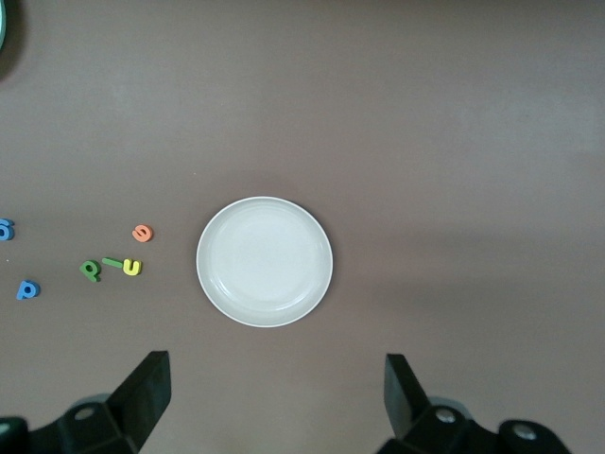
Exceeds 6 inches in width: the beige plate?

yep

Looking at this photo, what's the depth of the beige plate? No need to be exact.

approx. 22 inches

